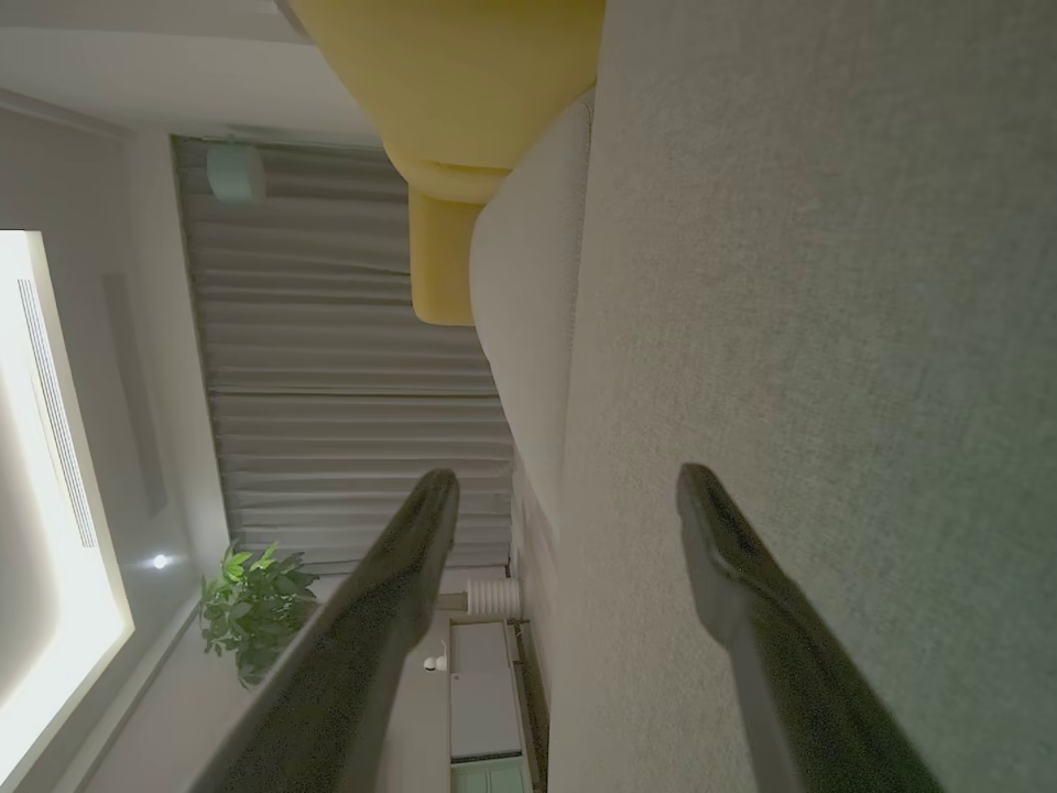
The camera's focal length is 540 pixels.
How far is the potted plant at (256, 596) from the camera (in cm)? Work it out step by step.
Actual size ~ 73.1 cm
Edges: (215, 652), (288, 555)
Size in pixels = sqrt((288 - 215)**2 + (652 - 555)**2) = 121 px
Depth = focal length * actual size / size in pixels = 540 * 73.1 / 121 = 326.2 cm
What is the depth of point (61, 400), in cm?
263.4
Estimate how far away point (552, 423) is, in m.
0.678
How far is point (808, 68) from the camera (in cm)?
14.3
